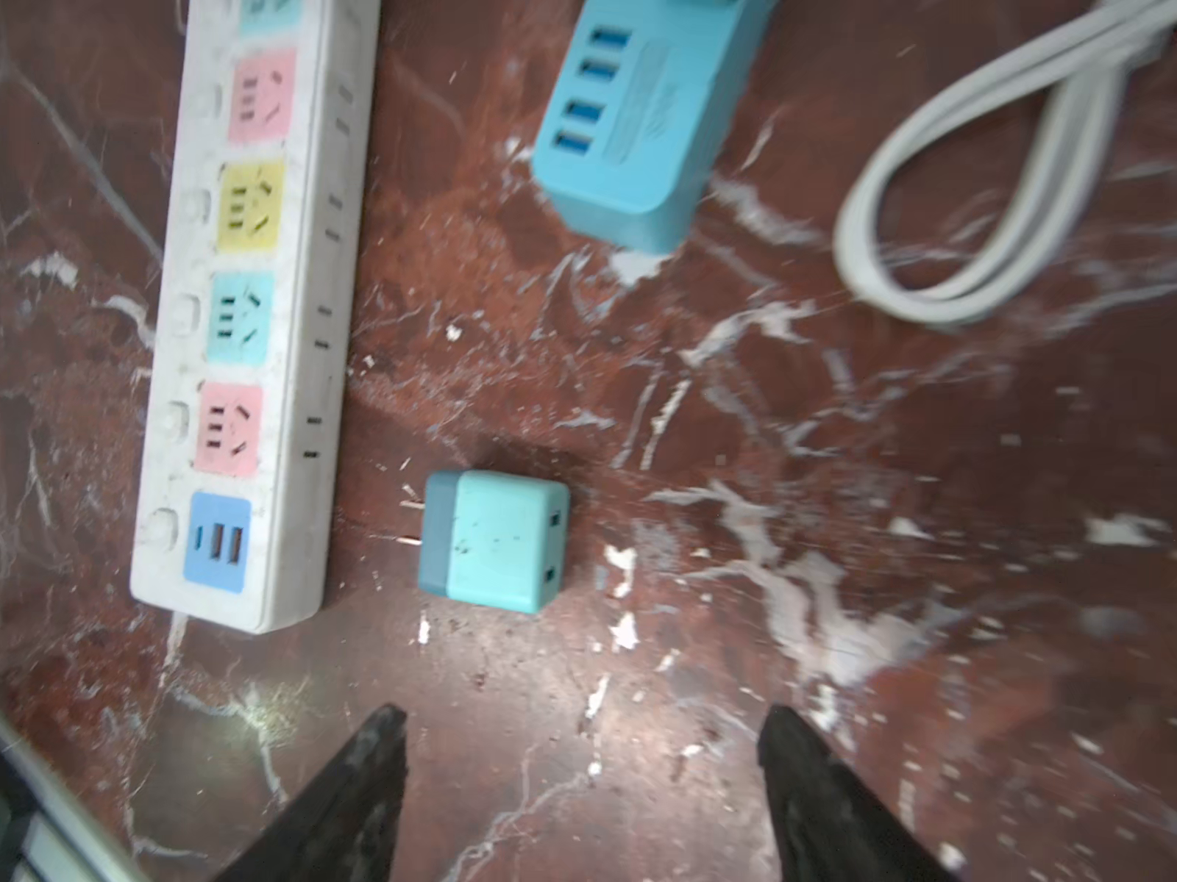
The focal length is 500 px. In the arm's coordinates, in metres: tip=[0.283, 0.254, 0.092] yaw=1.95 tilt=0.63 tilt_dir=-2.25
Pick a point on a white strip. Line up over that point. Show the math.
White strip: pixel (249, 329)
Spot straight below the gripper: (652, 615)
Gap right in the image ≈ -0.153 m
Gap up in the image ≈ 0.101 m
Image right, in the arm's axes = (cos(yaw), sin(yaw)) = (cos(1.95), sin(1.95)) = (-0.370, 0.929)
Image up, in the arm's axes = (-sin(yaw), cos(yaw)) = (-0.929, -0.370)
Move = gap right · image right + gap up · image up = -0.153 · (-0.370, 0.929) + 0.101 · (-0.929, -0.370) = (-0.037, -0.180) m
Target = tip + move = (0.283, 0.254) + (-0.037, -0.180) = (0.246, 0.074) m
Distance to move = √((-0.037)² + (-0.180)²) = 0.184 m
Lined up before the move (within 0.02 m)? 0.184 ≥ 0.02, so no
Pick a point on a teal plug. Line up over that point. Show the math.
Teal plug: pixel (495, 541)
Spot straight below the gripper: (652, 615)
Gap right in the image ≈ -0.047 m
Gap up in the image ≈ 0.025 m
Image right, in the arm's axes = (cos(yaw), sin(yaw)) = (cos(1.95), sin(1.95)) = (-0.370, 0.929)
Image up, in the arm's axes = (-sin(yaw), cos(yaw)) = (-0.929, -0.370)
Move = gap right · image right + gap up · image up = -0.047 · (-0.370, 0.929) + 0.025 · (-0.929, -0.370) = (-0.006, -0.053) m
Target = tip + move = (0.283, 0.254) + (-0.006, -0.053) = (0.277, 0.201) m
Distance to move = √((-0.006)² + (-0.053)²) = 0.053 m
Lined up before the move (within 0.02 m)? 0.053 ≥ 0.02, so no
